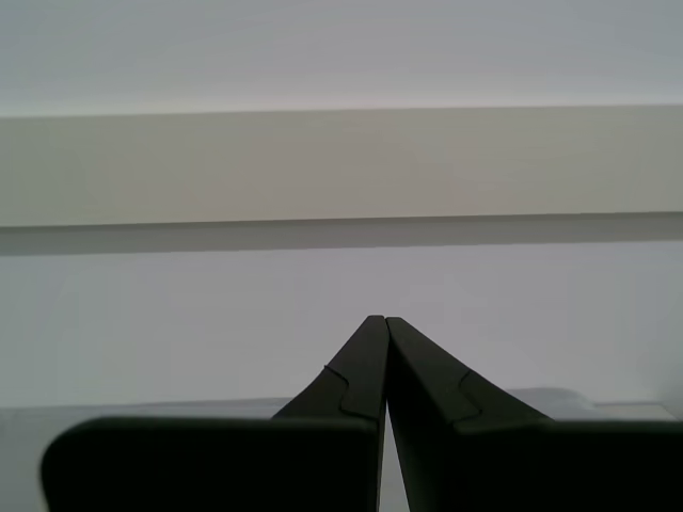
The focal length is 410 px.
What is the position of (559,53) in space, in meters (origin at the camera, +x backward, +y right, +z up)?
(-0.433, 0.223, 0.216)

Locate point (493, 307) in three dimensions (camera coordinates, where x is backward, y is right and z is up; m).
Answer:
(-0.539, 0.189, -0.063)

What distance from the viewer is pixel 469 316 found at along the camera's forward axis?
543 millimetres

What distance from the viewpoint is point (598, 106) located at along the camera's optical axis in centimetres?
41.9

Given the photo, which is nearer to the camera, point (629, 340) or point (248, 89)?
point (248, 89)

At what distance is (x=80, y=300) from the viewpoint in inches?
20.87

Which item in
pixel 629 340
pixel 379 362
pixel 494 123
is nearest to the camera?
pixel 379 362

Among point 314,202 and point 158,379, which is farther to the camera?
point 158,379

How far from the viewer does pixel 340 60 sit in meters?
0.434

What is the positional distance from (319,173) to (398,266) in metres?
0.161

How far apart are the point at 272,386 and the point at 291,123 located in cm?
35.1

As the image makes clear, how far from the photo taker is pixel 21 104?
443 millimetres

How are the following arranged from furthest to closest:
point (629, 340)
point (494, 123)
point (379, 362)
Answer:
point (629, 340), point (494, 123), point (379, 362)

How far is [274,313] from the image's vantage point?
539 mm

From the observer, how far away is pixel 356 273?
524 mm

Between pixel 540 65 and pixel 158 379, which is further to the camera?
pixel 158 379

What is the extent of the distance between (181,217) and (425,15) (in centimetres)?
33.0

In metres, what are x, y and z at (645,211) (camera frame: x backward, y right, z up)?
(-0.455, 0.329, 0.053)

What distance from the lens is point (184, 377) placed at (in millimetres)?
567

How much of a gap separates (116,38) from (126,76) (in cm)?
3.6

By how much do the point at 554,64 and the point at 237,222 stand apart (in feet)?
1.286

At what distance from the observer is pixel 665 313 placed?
54.2cm

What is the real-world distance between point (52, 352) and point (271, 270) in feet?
1.059
